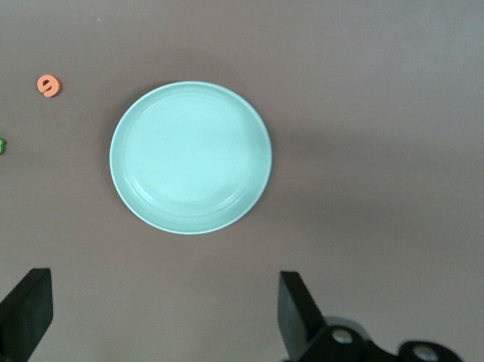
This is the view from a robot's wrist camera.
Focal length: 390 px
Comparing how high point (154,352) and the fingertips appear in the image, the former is lower.
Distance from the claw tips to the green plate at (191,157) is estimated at 33.2 cm.
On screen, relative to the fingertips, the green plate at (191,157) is higher.
